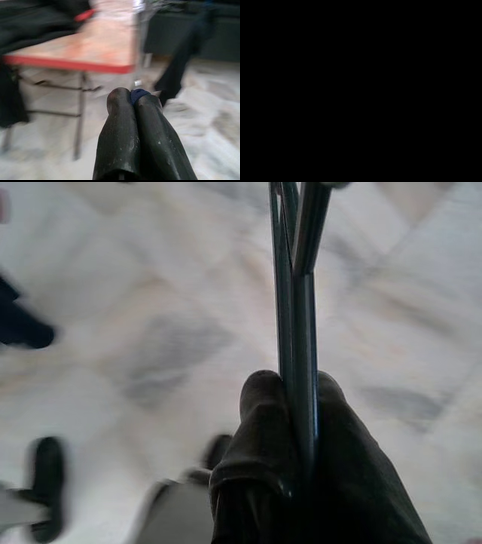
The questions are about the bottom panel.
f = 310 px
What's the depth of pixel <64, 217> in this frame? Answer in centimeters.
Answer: 75.8cm
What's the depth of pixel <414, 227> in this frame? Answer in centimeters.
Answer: 75.9cm
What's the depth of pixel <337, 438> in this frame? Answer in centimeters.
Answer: 6.5cm
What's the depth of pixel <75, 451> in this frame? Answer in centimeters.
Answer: 60.4cm
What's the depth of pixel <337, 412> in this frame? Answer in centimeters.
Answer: 7.2cm
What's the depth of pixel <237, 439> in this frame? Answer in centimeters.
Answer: 6.6cm
